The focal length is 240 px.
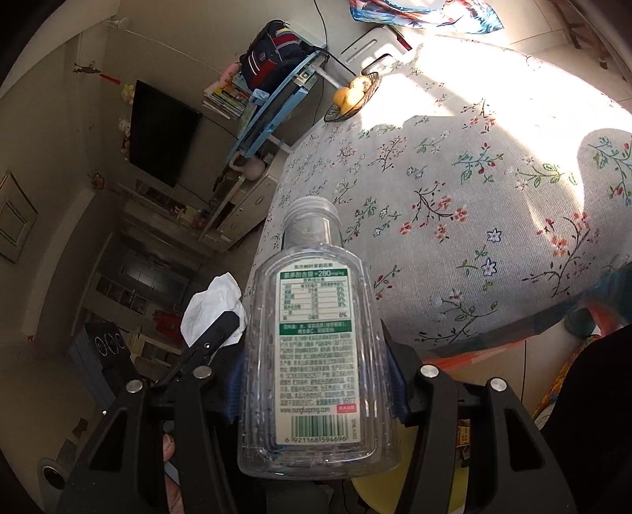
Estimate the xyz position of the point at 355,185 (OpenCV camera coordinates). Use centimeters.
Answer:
(4.3, -8.8, 25.5)

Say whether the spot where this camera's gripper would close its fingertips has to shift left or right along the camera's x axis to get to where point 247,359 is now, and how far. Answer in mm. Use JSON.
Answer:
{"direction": "left", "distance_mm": 27}

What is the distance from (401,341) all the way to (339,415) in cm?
9.9

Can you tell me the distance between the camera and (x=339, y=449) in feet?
0.197

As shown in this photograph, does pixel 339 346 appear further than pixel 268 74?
No

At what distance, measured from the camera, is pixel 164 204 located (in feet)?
9.005

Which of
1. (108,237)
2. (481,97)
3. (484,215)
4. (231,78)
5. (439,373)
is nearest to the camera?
(439,373)

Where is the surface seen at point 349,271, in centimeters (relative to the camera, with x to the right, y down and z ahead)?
(1.4, 0.3, 10.3)

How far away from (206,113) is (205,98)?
0.341 metres

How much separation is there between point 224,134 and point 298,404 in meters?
2.063

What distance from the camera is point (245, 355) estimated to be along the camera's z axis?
0.286 ft

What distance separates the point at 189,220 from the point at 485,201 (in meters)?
3.059

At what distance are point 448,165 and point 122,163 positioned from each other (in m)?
3.384

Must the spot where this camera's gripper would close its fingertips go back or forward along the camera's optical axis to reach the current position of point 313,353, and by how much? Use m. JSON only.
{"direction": "back", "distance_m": 0.047}

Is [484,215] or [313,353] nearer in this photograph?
[313,353]

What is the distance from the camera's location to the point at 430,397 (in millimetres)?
62

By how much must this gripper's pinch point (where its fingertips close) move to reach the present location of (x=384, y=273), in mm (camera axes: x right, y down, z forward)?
(45, -31, 33)

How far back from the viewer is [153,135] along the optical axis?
5.304 feet

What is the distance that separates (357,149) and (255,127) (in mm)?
1046

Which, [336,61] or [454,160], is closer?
[454,160]

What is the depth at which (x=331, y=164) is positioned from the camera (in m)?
0.336

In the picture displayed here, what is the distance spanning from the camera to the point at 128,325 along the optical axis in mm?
3548

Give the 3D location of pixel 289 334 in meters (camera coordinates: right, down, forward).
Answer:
(-0.010, 0.025, 0.087)

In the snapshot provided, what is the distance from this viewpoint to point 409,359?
83 millimetres

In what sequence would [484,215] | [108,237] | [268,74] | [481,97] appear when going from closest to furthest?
[484,215] < [481,97] < [268,74] < [108,237]

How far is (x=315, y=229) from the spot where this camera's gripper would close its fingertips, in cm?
5.7

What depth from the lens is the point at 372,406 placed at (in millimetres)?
69
